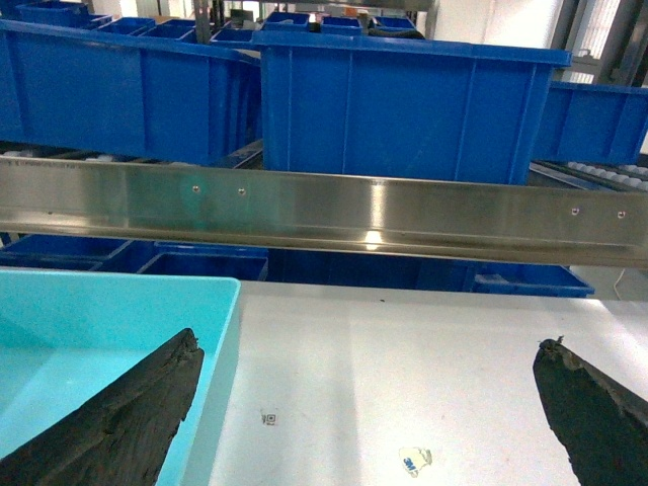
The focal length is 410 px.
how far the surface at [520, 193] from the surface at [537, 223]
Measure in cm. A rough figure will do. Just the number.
5

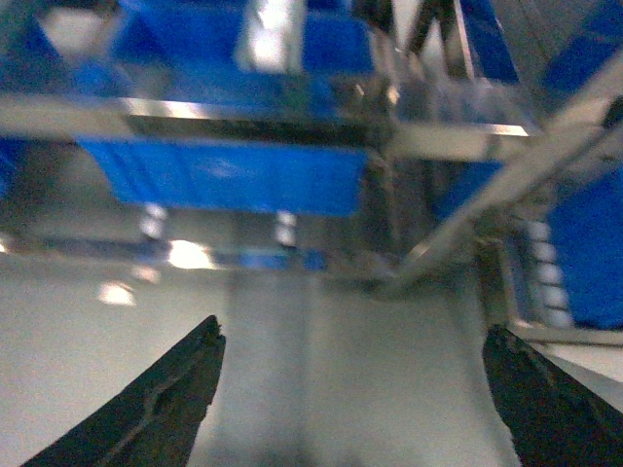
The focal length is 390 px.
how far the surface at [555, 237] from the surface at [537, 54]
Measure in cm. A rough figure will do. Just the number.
38

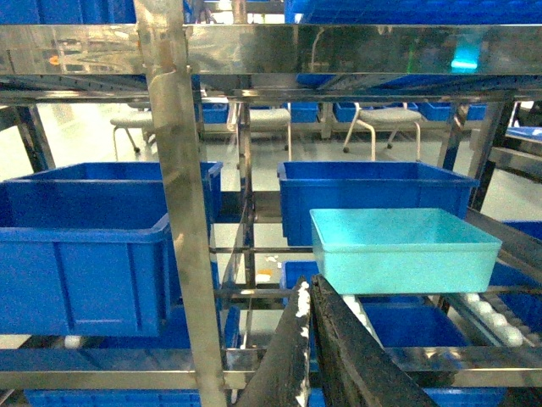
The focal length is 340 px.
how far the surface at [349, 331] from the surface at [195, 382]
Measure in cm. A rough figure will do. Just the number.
46

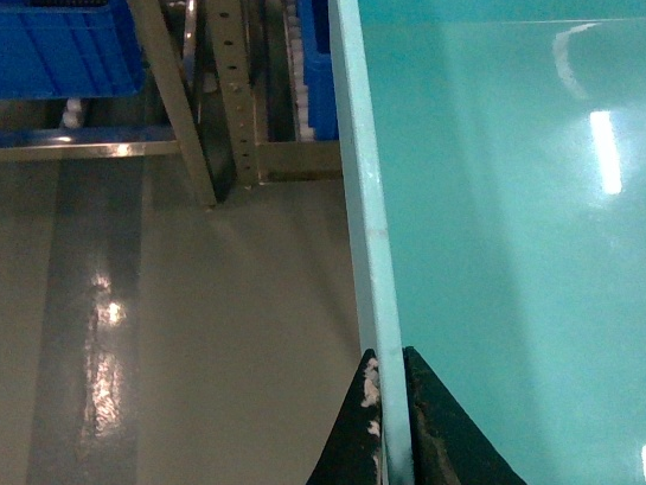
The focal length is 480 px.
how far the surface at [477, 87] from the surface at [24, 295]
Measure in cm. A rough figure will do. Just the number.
95

